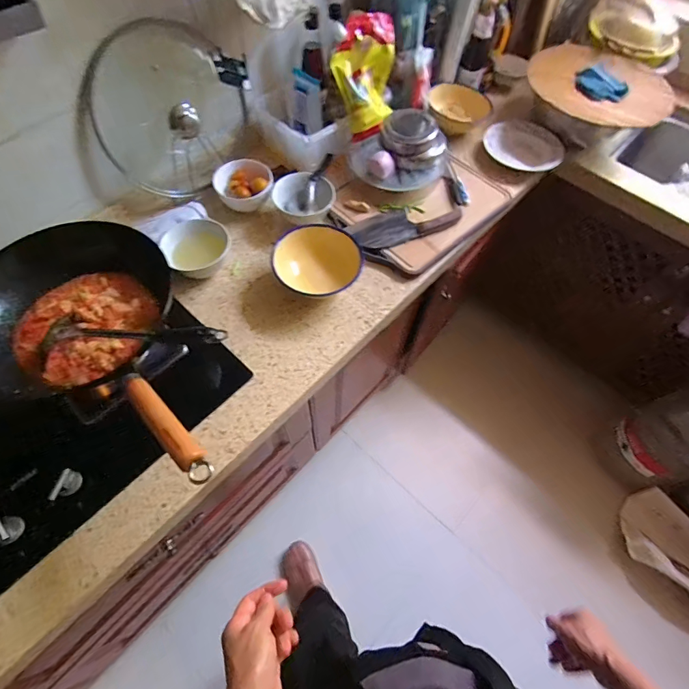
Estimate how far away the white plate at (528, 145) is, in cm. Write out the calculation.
Endpoints: (482, 137), (565, 155)
Real span ≈ 22.1 cm
Span in pixels = √((565 − 482)² + (155 − 137)²) = 85 px
Focal length ≈ 390 px
Distance = focal length × real span ÷ span in pixels = 390 × 22.1 ÷ 85 = 101.4 cm
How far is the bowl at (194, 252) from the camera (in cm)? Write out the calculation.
Endpoints: (158, 246), (230, 246)
Real span ≈ 14.5 cm
Span in pixels = 230 − 158 = 72 px
Distance = focal length × real span ÷ span in pixels = 390 × 14.5 ÷ 72 = 78.5 cm
